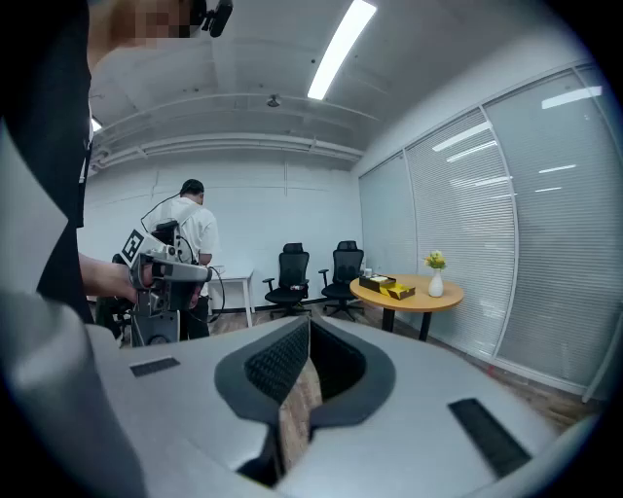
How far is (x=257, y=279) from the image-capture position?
90.79 inches

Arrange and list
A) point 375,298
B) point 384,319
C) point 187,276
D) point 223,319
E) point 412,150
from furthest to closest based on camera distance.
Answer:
point 223,319 → point 412,150 → point 384,319 → point 375,298 → point 187,276

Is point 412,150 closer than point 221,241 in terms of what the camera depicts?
Yes

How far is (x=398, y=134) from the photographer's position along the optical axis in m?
1.60

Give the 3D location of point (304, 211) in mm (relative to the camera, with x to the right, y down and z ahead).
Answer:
(-147, -608, 2556)

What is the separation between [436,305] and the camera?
70.2 cm

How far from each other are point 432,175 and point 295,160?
2.24 m

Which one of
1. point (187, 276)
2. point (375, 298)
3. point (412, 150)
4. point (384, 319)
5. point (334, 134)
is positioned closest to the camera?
point (187, 276)

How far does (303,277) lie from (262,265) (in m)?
0.72

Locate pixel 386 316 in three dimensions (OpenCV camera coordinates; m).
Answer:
(0.632, 0.603, 1.096)

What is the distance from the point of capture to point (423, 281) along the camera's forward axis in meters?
1.22

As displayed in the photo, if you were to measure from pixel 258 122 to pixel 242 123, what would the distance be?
10.90 inches

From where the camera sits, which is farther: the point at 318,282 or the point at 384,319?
the point at 318,282

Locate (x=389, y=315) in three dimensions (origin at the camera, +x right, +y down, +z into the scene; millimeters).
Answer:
(651, 589, 1081)

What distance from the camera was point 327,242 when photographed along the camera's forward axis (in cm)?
266.8

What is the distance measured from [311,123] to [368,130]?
3.549 feet

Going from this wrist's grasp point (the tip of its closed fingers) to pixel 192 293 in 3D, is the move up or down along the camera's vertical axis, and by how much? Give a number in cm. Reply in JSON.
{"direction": "down", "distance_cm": 3.4}

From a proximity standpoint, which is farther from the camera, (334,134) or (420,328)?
(334,134)

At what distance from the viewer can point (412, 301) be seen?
0.83m

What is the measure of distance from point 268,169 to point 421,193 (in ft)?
7.85

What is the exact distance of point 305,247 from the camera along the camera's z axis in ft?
8.37

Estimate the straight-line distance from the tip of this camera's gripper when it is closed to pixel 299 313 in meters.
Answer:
2.25

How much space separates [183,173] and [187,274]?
2993mm

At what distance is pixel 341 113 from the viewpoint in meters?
2.15

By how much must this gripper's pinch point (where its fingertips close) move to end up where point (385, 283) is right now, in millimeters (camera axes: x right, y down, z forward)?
(599, 252, 983)

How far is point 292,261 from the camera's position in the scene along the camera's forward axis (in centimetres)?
228.2

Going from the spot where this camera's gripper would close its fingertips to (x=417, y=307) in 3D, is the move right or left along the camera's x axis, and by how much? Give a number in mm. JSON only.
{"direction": "right", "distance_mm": 634}
